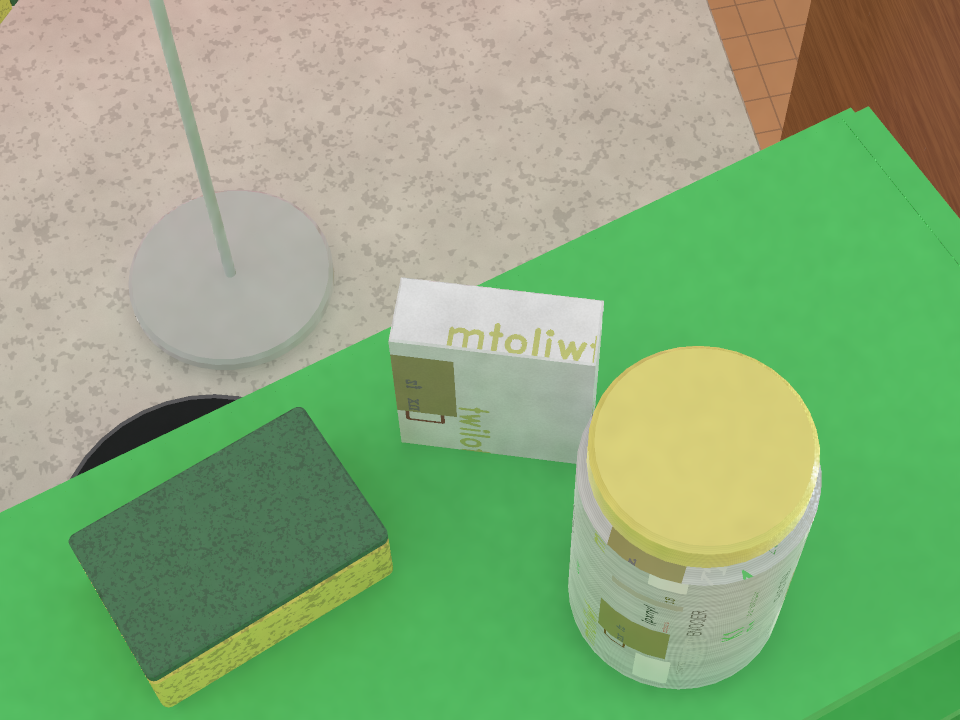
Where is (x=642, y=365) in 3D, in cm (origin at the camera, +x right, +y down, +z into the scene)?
(5.3, 0.2, 57.5)

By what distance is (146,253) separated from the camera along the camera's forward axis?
52.20 inches

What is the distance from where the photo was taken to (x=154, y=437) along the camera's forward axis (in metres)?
1.212

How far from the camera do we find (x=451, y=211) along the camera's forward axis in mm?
1355

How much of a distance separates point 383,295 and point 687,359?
759mm

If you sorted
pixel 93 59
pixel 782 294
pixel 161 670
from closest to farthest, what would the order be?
pixel 161 670
pixel 782 294
pixel 93 59

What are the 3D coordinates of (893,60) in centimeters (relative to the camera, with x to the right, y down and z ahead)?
(38.1, -27.6, 163.0)

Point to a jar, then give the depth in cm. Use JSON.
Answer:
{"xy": [690, 514], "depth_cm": 55.0}

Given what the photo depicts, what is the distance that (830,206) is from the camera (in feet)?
2.486

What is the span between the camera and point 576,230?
4.413 ft

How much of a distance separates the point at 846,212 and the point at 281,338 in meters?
0.614

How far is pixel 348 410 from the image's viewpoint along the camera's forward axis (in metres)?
0.715

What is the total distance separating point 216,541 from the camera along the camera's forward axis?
64.9 cm

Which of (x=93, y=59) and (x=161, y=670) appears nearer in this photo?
(x=161, y=670)

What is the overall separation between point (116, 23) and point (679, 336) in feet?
2.811

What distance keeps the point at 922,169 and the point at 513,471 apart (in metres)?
1.015

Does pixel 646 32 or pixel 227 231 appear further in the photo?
pixel 646 32

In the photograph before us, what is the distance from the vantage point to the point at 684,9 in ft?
4.742

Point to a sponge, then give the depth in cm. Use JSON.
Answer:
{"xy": [234, 555], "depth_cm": 64.6}
